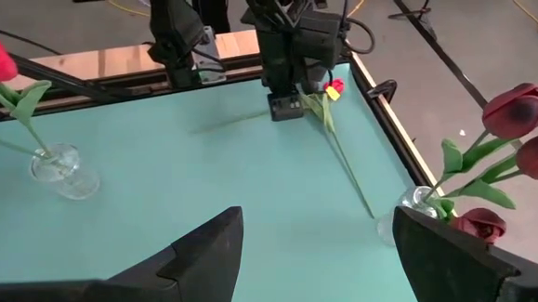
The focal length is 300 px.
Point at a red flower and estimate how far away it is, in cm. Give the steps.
Location: (518, 110)
Edges: (512, 89), (532, 129)
Size in the image = sqrt((532 - 512)^2 + (129 - 89)^2) = 45 px
True size ≈ 3.2 cm
Depth = focal length * true size / size in the image = 300 * 3.2 / 45 = 21.3 cm
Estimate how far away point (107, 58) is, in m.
0.66
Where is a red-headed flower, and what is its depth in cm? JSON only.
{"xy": [5, 65], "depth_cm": 24.6}
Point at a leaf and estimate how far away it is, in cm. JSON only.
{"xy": [479, 190], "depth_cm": 27.9}
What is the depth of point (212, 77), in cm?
63.1
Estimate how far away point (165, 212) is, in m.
0.49
